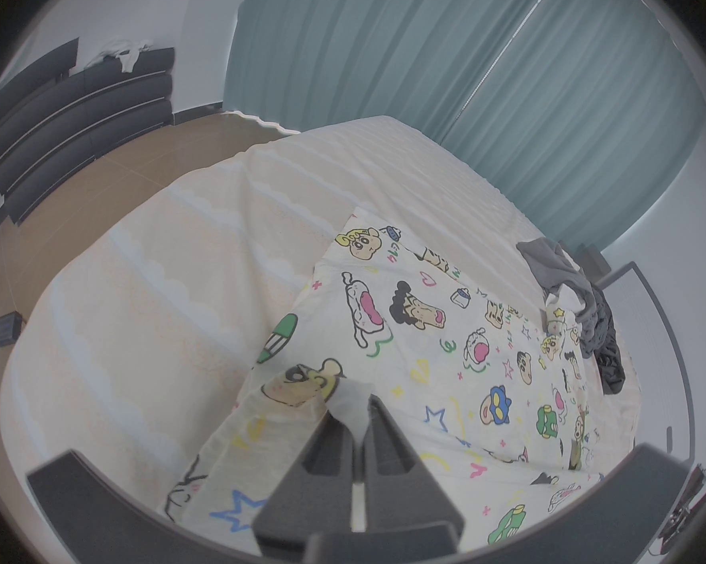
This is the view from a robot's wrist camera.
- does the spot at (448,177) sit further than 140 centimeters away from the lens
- No.
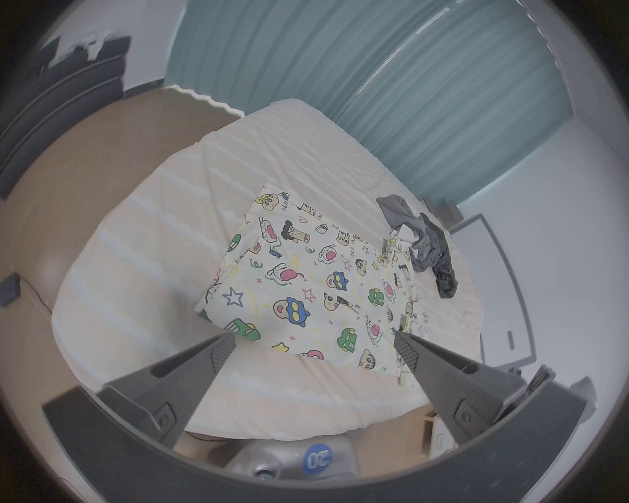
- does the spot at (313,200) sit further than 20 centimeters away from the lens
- Yes.
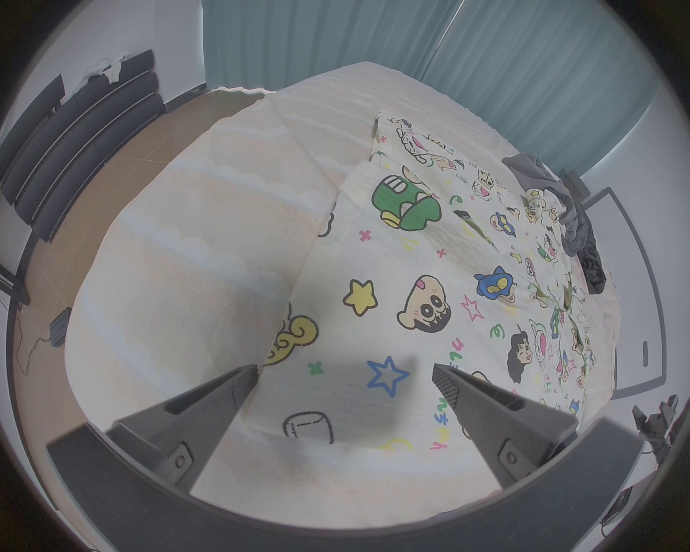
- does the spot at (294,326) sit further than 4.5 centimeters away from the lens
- Yes.
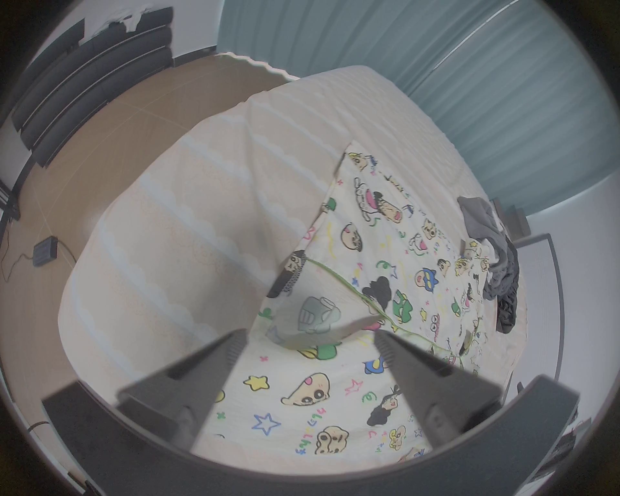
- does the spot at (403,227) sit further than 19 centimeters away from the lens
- Yes.
